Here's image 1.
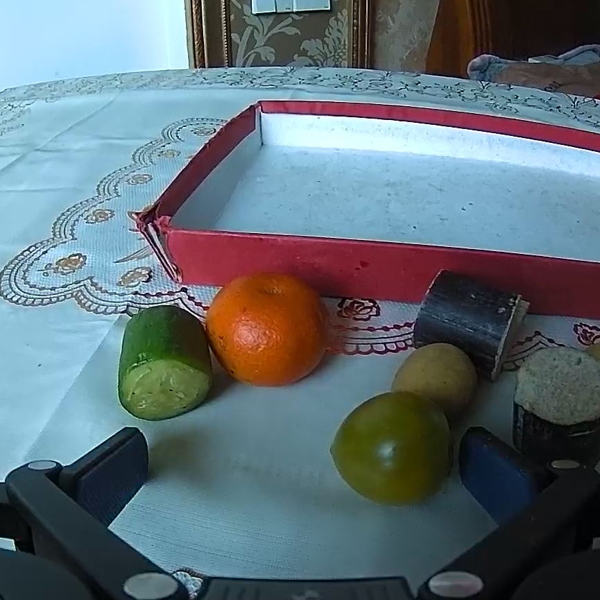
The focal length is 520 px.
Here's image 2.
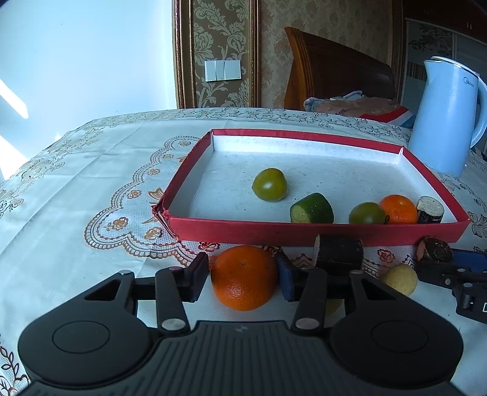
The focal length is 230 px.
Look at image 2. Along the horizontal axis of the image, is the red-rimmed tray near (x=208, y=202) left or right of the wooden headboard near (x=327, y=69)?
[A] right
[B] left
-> [B] left
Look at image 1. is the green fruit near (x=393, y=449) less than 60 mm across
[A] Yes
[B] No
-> [A] Yes
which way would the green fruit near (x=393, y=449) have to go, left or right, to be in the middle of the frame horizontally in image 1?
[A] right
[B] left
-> [B] left
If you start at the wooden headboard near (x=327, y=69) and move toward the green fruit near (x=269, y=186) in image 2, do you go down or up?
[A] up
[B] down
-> [B] down
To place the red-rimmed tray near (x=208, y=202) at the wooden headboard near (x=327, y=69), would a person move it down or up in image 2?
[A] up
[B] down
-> [A] up
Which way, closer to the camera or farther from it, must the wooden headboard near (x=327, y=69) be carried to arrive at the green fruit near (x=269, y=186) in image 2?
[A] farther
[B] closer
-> [B] closer
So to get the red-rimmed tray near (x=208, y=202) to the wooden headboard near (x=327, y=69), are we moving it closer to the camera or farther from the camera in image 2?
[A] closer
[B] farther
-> [B] farther
